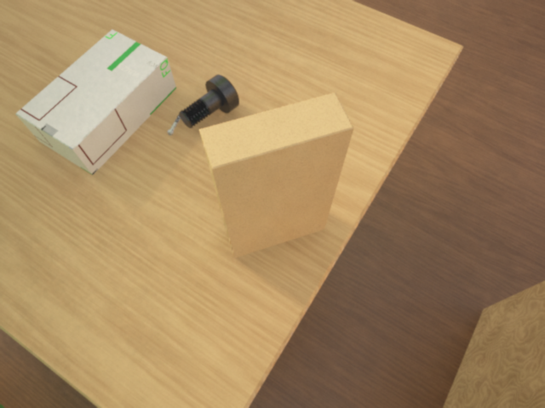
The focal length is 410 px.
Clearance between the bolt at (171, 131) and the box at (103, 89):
2.5 centimeters
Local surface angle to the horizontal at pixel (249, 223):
90 degrees
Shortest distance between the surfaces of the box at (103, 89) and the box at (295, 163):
14.2 centimeters
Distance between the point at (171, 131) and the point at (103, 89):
7.3 centimeters
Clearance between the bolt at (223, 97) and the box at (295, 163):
10.9 centimeters
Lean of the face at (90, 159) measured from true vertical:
0 degrees
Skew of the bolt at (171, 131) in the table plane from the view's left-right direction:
70 degrees
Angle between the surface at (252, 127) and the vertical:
90 degrees
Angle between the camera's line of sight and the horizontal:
64 degrees
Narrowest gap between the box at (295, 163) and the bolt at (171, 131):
12.0 centimeters
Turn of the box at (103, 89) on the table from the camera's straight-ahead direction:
33 degrees
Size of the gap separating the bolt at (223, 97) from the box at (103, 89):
3.7 centimeters
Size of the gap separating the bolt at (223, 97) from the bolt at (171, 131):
1.1 centimeters
